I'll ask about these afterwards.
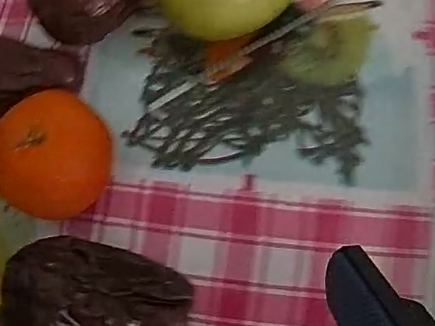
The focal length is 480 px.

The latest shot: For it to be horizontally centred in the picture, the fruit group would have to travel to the right.
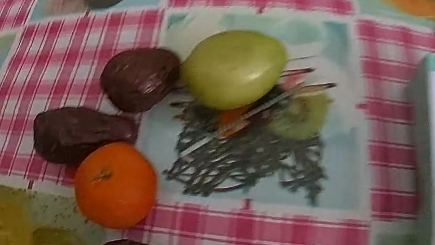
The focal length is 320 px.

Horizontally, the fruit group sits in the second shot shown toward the left.
